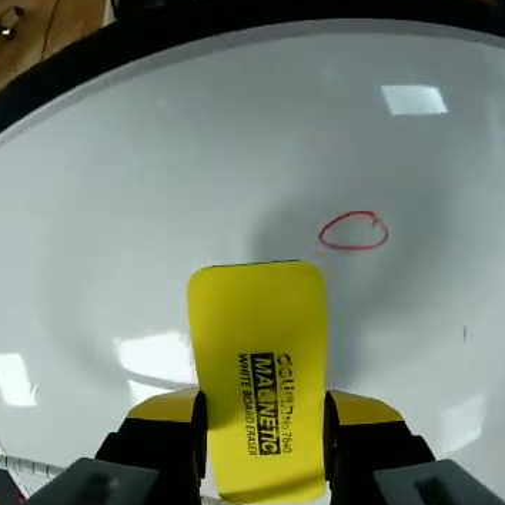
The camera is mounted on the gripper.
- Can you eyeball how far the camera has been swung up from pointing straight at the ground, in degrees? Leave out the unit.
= 3
